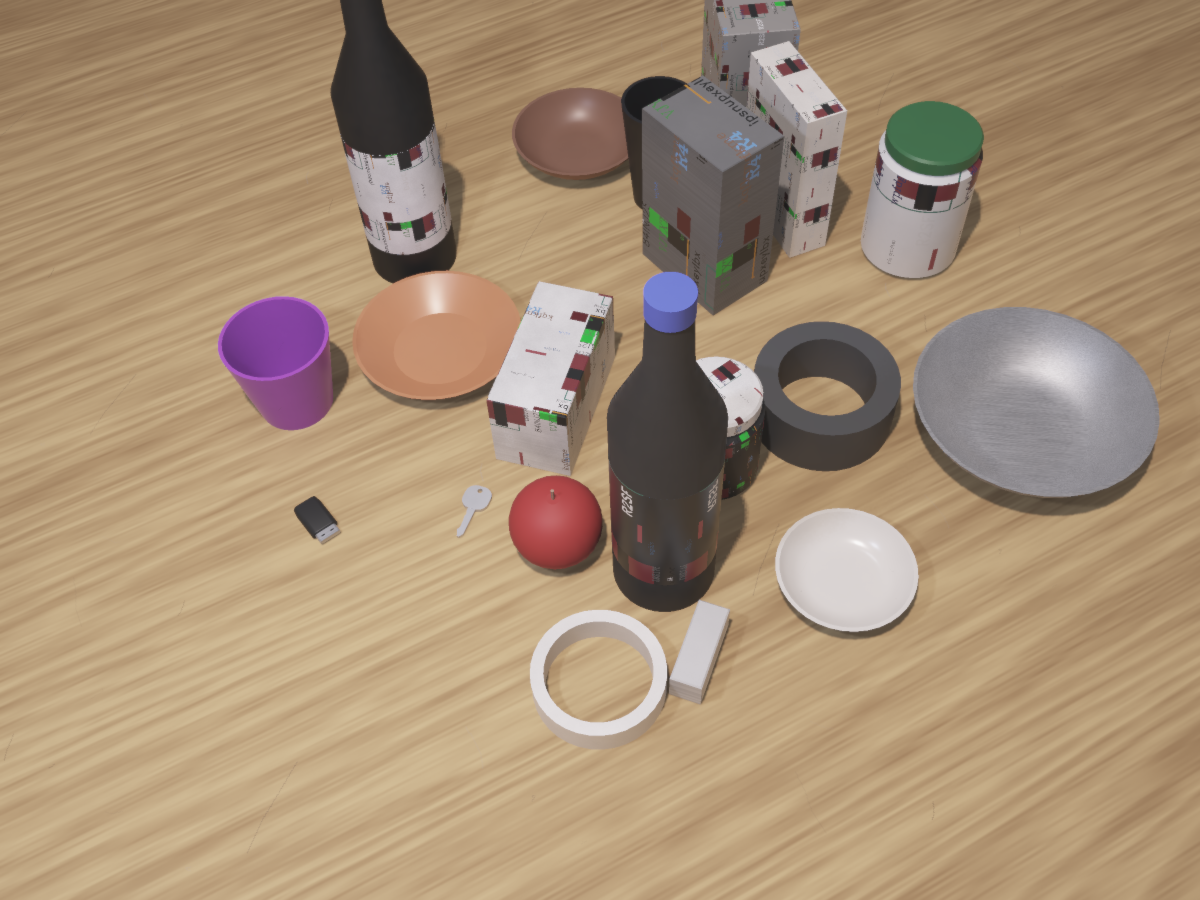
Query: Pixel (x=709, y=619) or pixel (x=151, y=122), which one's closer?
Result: It looks like pixel (x=709, y=619) is nearer.
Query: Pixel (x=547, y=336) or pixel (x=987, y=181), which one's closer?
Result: It looks like pixel (x=547, y=336) is nearer.
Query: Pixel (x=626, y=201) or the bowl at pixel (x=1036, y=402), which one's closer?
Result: It looks like the bowl at pixel (x=1036, y=402) is nearer.
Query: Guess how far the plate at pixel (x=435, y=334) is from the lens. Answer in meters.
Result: The camera is 1.069m from the plate at pixel (x=435, y=334).
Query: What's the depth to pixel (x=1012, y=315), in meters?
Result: I'd say 1.016m.
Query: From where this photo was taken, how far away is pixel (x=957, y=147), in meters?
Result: Around 0.996m.
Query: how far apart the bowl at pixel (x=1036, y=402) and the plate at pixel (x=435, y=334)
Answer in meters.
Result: approx 0.499m
